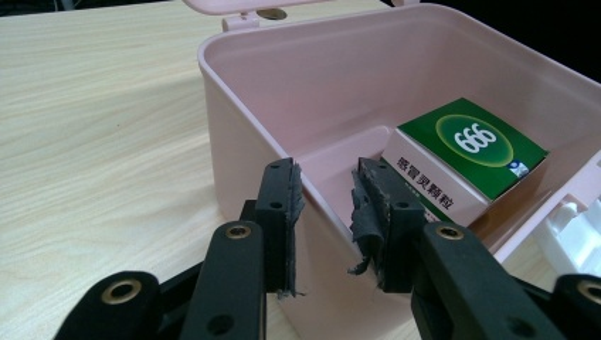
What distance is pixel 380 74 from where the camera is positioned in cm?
26.9

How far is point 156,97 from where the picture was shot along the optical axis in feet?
1.018

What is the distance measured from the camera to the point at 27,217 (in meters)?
0.208

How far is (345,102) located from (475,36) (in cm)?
11.2

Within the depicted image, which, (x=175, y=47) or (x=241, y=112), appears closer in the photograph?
(x=241, y=112)

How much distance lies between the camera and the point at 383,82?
279mm

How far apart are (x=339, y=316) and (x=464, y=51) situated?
232 millimetres

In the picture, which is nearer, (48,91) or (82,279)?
(82,279)

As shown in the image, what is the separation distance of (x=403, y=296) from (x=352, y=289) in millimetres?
16

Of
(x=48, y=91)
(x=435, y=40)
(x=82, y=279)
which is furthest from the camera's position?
(x=48, y=91)

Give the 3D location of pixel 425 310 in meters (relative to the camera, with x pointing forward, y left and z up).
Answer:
(0.069, -0.028, -0.032)

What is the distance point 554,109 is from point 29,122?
1.359 feet

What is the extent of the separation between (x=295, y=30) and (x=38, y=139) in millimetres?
230

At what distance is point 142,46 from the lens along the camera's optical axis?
368mm

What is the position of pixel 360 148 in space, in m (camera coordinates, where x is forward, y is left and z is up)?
(0.300, -0.058, 0.022)

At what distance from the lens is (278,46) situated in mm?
191

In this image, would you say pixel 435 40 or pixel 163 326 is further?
pixel 435 40

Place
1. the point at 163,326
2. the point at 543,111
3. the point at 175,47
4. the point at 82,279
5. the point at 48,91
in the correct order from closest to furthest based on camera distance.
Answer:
1. the point at 163,326
2. the point at 82,279
3. the point at 543,111
4. the point at 48,91
5. the point at 175,47

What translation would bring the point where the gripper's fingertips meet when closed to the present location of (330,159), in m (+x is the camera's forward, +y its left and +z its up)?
(0.170, -0.018, 0.017)

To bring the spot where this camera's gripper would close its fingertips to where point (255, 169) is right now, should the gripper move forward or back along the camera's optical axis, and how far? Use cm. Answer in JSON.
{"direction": "forward", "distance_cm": 2.4}

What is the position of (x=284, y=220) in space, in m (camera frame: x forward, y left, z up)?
(0.075, 0.004, -0.012)

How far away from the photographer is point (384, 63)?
26.3cm

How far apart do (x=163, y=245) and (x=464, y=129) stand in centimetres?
22.6

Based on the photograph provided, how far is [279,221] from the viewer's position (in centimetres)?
7.5

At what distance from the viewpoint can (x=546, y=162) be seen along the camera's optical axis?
0.704 ft

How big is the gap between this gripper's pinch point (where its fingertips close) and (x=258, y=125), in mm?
34

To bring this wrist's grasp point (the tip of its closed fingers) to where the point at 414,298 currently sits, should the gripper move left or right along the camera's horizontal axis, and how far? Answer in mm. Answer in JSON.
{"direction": "right", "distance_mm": 18}
